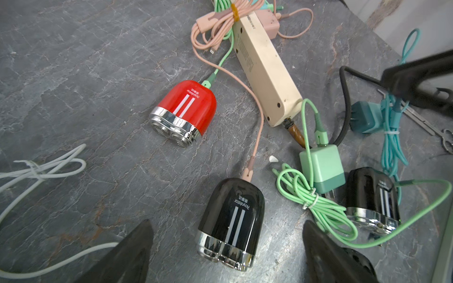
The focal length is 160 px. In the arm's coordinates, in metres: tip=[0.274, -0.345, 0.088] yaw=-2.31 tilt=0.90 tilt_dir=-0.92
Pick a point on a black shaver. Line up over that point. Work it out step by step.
Black shaver: at (232, 215)
Where the gripper would land: (219, 225)
Gap right in the image ≈ 0.011 m
Gap up in the image ≈ 0.006 m
Image right, in the arm's axes = (cos(yaw), sin(yaw)) = (cos(-2.31), sin(-2.31)) = (-0.674, -0.739)
Image up, in the arm's axes = (-sin(yaw), cos(yaw)) = (0.739, -0.674)
Move = gap right · image right + gap up · image up = 0.011 · (-0.674, -0.739) + 0.006 · (0.739, -0.674) = (-0.003, -0.012) m
Goal = tip + move = (0.274, -0.345) + (-0.003, -0.012) = (0.271, -0.357) m
Distance to move = √((-0.003)² + (-0.012)²) = 0.012 m
Lined up before the move (within 0.02 m)? 0.012 < 0.02, so yes
